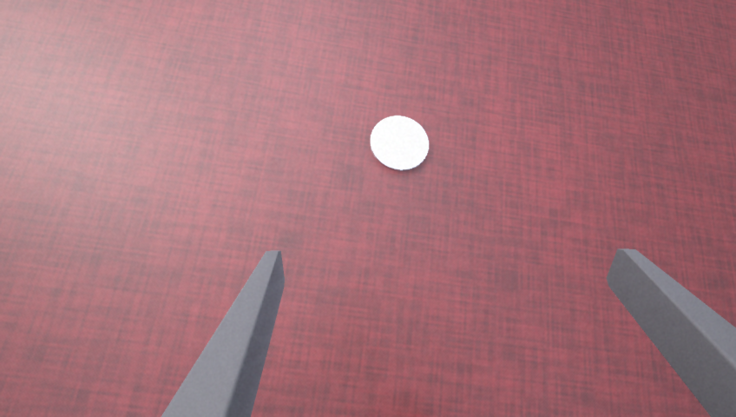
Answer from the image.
(1) Camera distance of the coin near (399, 143)?
Solution: 160 mm.
(2) I need the actual distance from pixel (590, 393) to pixel (77, 30), not the on-screen one.
Solution: 238 mm.
(3) What distance separates pixel (634, 330) from the camera?
Solution: 151 mm.
